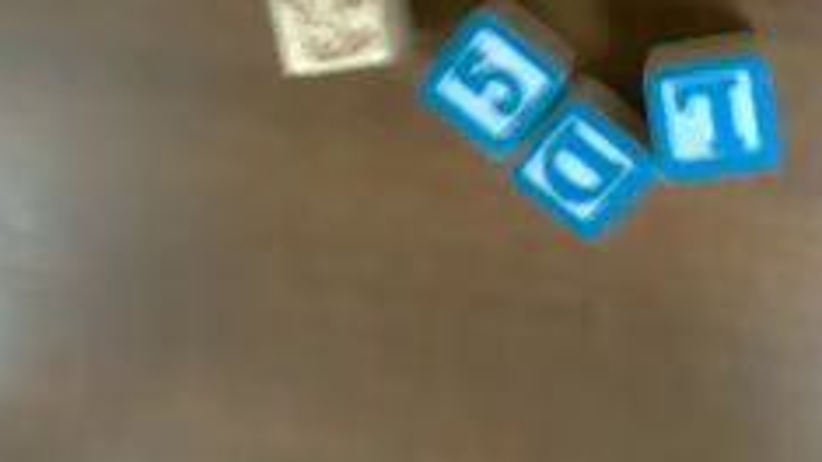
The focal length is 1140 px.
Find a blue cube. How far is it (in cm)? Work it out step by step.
Location: (711, 99)
Edges: (653, 117), (771, 103)
Apparent size = √((771 - 653)² + (117 - 103)²) = 119 px
Actual size ≈ 2.8 cm
Depth = focal length · actual size / apparent size = 1140 · 2.8 / 119 = 26.8 cm
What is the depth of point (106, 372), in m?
0.379
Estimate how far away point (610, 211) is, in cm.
29.3
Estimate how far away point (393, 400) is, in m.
0.362
